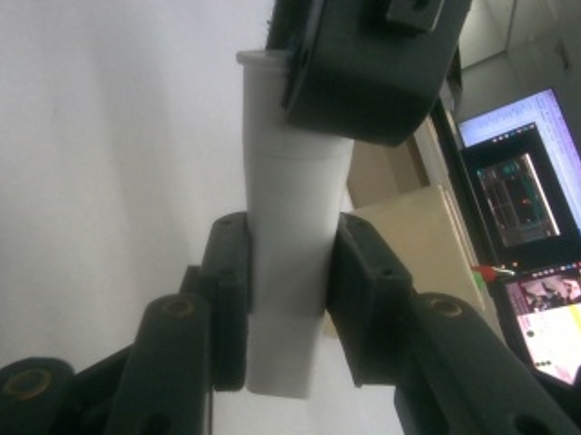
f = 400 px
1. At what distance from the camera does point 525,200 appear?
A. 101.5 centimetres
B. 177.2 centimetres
B.
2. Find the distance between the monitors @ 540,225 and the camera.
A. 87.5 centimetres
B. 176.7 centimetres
B.
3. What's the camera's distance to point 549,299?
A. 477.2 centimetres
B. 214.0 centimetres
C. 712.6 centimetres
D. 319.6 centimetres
B.
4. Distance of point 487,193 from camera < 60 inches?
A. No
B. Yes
A.
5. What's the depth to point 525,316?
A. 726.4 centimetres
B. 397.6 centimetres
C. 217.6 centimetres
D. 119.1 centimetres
C.
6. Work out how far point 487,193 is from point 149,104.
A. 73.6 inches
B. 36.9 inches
A.
